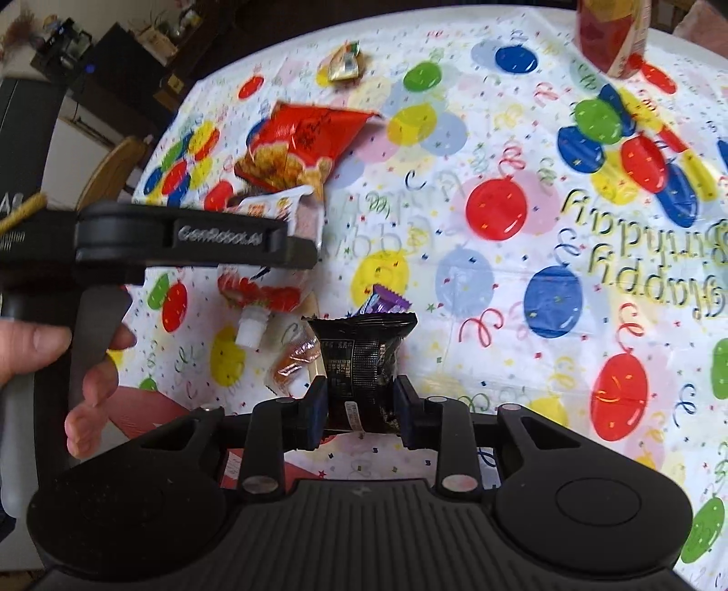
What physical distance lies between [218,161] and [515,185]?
1.012 feet

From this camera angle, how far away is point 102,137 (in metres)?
1.438

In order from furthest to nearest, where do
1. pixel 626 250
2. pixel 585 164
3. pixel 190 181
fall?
pixel 190 181 > pixel 585 164 > pixel 626 250

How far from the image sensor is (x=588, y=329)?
0.565 feet

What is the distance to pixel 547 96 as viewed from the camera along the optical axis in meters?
0.216

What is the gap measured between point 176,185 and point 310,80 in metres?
0.205

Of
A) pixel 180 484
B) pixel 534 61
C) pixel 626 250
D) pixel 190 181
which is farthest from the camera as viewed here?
pixel 190 181

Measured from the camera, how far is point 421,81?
10.48 inches

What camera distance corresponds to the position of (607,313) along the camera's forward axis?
0.556 ft

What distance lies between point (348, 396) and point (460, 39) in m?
0.358

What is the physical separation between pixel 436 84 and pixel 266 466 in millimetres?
318

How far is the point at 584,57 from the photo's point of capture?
0.192 metres

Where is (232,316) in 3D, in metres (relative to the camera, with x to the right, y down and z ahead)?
(-0.107, 0.011, 0.271)

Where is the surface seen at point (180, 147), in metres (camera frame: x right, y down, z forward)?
(-0.248, -0.215, 0.388)

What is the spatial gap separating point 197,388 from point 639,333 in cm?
34.0

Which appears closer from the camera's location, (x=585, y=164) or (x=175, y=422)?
(x=175, y=422)

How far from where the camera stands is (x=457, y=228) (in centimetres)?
22.0

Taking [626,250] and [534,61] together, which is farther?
[534,61]

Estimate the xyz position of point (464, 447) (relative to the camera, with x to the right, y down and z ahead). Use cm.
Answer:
(2.3, 3.2, 6.9)

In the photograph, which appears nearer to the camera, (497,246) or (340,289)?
(497,246)

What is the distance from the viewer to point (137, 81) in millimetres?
1448

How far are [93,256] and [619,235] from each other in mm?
276

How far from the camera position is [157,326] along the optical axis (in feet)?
1.008
